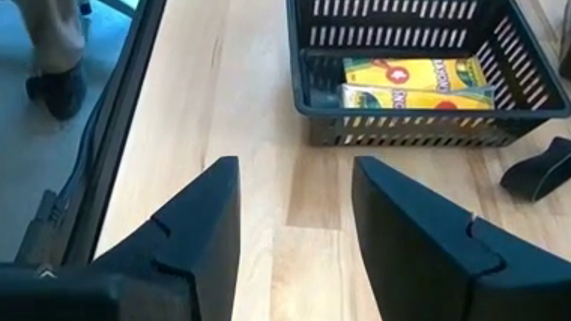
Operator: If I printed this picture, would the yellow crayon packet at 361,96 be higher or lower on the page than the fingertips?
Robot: higher
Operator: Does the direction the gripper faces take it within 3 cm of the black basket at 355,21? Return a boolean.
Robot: false
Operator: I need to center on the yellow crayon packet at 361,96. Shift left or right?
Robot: right
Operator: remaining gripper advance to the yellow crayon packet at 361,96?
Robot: 18.5 cm
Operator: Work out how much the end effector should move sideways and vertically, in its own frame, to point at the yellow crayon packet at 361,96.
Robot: right: 5.1 cm; down: 5.5 cm
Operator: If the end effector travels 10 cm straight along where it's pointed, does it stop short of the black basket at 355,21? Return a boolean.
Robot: true
